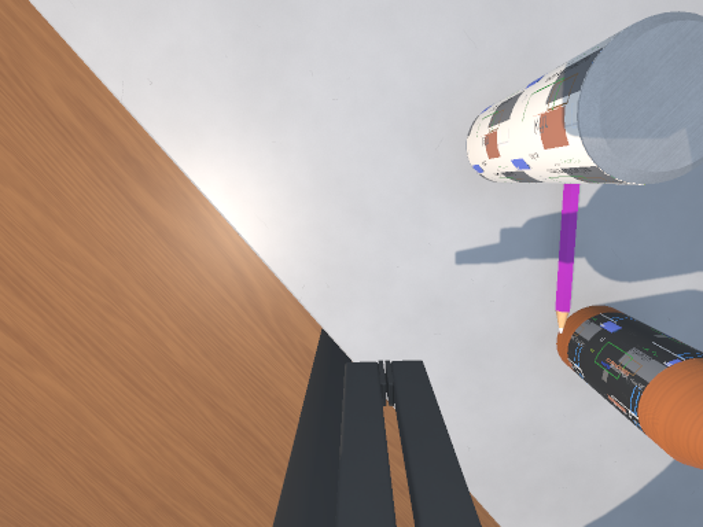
Estimate how far the pencil near (566, 251) sits to the left or right of the gripper tips. Use mm. Answer: right 138
L/R offset to the can near (603, 113) from the tips in mm? Answer: right 69
How far left or right of the fingertips is the bottle near (640, 376) in mm? Answer: right 149
What's the distance from my viewpoint to the can near (603, 113) in mm? Leave out the unit. Answer: 114
Is the surface at (481, 334) positioned to the left or right of the gripper in this frame? Answer: right
Where's the surface at (187, 129) relative to you, gripper frame, all three ways in mm? Answer: left 129, up 107, forward 132
What distance separates the pencil near (566, 251) from the camera in mm? Leave out the unit. Answer: 249
how much further forward from the gripper tips to the bottle near (640, 376)
Use mm. Leave out the unit. Answer: 51
